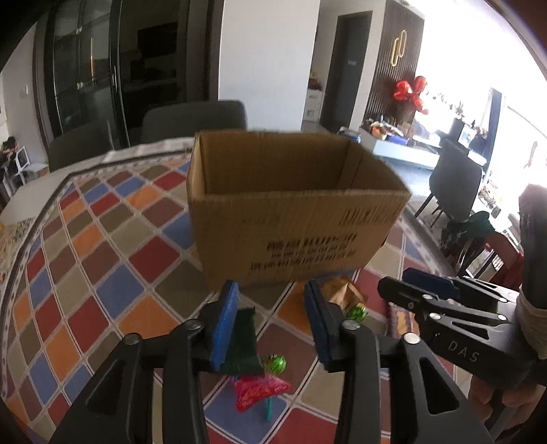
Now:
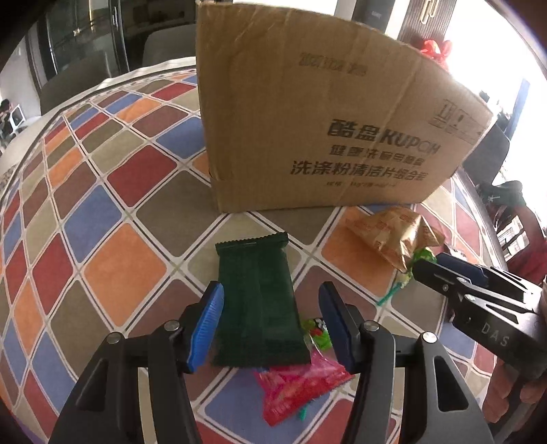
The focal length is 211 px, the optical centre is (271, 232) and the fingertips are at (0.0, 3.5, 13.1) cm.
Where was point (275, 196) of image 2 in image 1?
[246, 280]
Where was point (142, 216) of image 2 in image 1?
[159, 291]
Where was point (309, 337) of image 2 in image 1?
[265, 365]
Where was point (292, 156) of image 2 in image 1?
[249, 261]
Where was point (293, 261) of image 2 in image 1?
[257, 322]
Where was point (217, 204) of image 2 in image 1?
[208, 285]
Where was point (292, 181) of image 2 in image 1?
[253, 272]
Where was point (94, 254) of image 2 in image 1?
[125, 314]
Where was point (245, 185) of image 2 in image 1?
[225, 277]
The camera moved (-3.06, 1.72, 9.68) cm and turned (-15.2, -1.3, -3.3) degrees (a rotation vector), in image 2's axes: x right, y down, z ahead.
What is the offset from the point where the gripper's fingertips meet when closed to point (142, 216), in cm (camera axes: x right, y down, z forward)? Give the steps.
Same point in image 1: (159, 291)
Lens distortion: too large to triangulate
Depth: about 16.3 cm
Right of the camera: about -11.5 cm
Down from the camera: about -1.4 cm
Offset = (right, down, depth) - fingertips = (-11.5, -1.4, 16.3) - (0.0, 3.5, 13.1) = (-11.5, -4.9, 3.2) cm
Between the fingers? no
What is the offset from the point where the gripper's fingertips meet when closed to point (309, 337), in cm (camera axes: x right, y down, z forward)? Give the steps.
Same point in image 1: (265, 365)
Lens distortion: too large to triangulate
Depth: about 11.4 cm
Right of the camera: about 2.3 cm
Down from the camera: about 6.4 cm
Offset = (right, down, depth) - fingertips = (2.3, 6.4, 11.4) - (0.0, 3.5, 13.1) = (2.3, 2.9, -1.7) cm
Between the fingers? no
